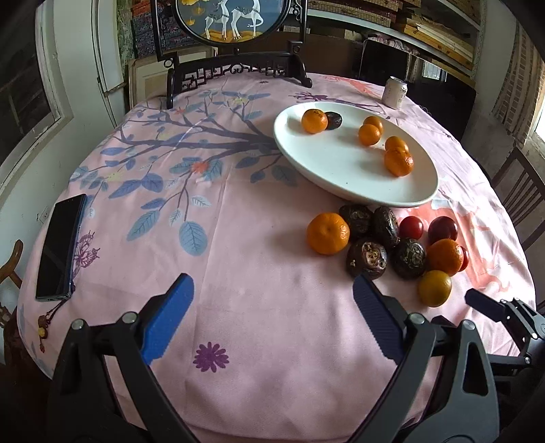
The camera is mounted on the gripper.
> What's the depth of the spot at pixel (410, 191) in this frame in centimetres? Round it.
24 centimeters.
> What is the distance between the camera and the spot at pixel (300, 385) in centimetres? Round it.
11 centimeters.
> Which is the more faraway one, the spot at pixel (391, 284) or the spot at pixel (387, 72)?
The spot at pixel (387, 72).
> Give me the depth of the spot at pixel (420, 202). (in centimetres) Round it.
19 centimeters.
> The spot at pixel (387, 371) — depth in centimetres? Round it.
12 centimeters.
> What depth would a depth sensor at the camera report for the spot at pixel (103, 197) in centimetres? Round it.
22 centimeters.
